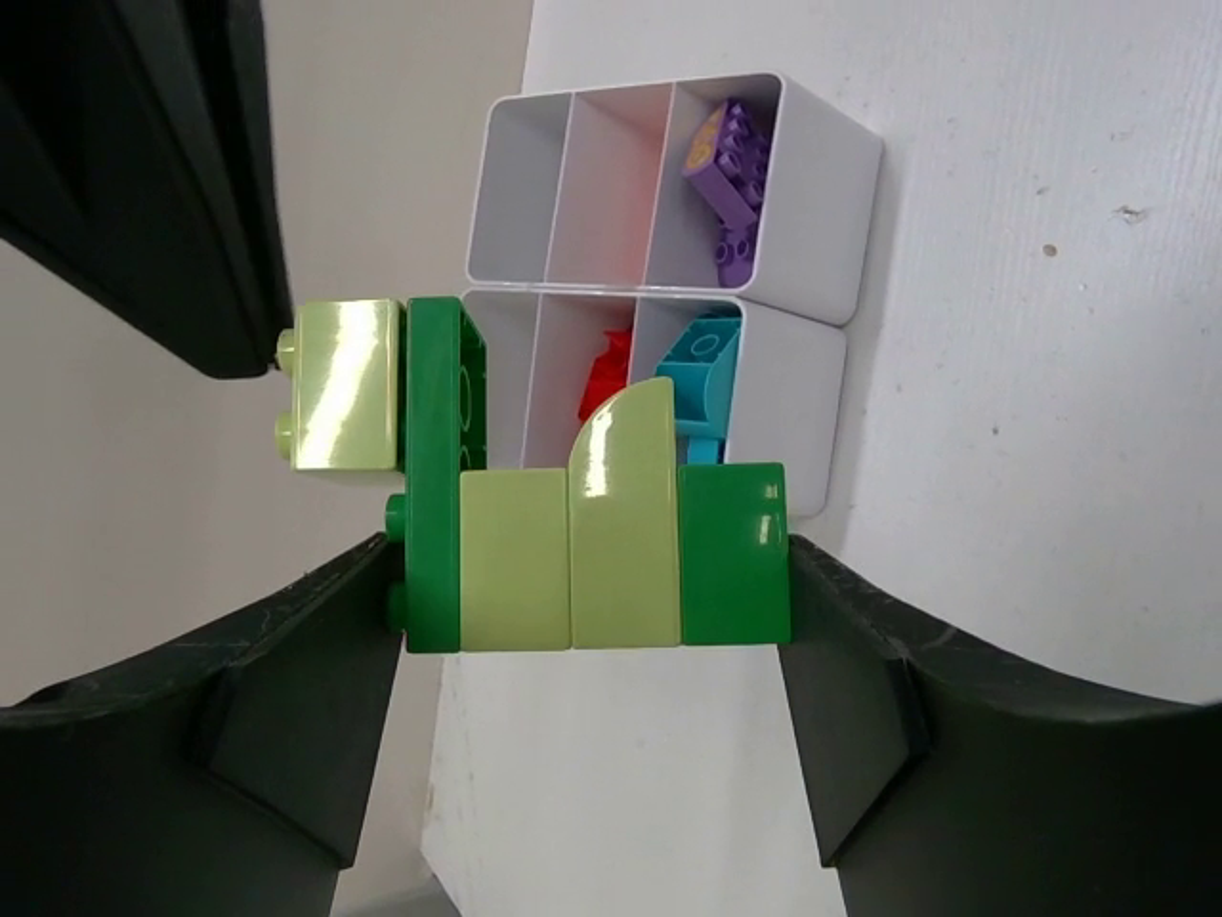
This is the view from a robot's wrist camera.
Operator: Suppose we store range-from-camera for the green brick at (732, 505) and the small red lego at (608, 373). Which gets the maximum of the two ranges, the green brick at (732, 505) or the small red lego at (608, 373)?
[1] the small red lego [2] the green brick
Robot: [1] the small red lego
Operator: A lid slides in horizontally and hides the green brick at (732, 505) only after hiding the pale yellow-green lego at (516, 514). From which side of the image does it enter: right or left?
[1] left [2] right
Robot: [1] left
Operator: If depth is the z coordinate along the optical axis, pointing away from the lens, is the depth of the small red lego at (608, 373) lower than that of the green brick at (732, 505)?
[1] yes [2] no
Robot: [2] no
Operator: Suppose a caption reads 'the green brick at (732, 505) appears on the right side of the pale yellow-green lego at (516, 514)'. Is the caption correct?
[1] yes [2] no
Robot: [1] yes
